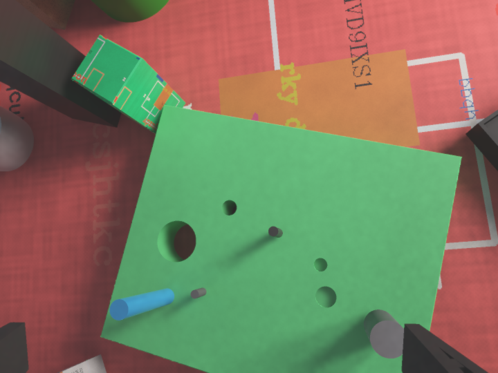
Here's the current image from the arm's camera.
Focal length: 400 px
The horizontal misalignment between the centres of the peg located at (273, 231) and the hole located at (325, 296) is 1.8 inches.
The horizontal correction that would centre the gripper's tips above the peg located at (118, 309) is 2.6 inches.
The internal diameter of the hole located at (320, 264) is 0.3 inches.
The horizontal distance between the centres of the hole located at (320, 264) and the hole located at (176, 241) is 3.6 inches.
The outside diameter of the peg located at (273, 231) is 0.2 inches.
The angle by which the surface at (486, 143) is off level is 90°.
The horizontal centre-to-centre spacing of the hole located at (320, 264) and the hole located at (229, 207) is 2.6 inches.
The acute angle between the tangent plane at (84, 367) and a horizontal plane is 90°.
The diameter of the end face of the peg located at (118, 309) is 0.4 inches.
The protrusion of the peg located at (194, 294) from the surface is 0.6 inches.
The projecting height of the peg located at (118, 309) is 2.3 inches.
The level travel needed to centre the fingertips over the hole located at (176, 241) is 2.8 inches.
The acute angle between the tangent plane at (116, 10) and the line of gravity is 4°.
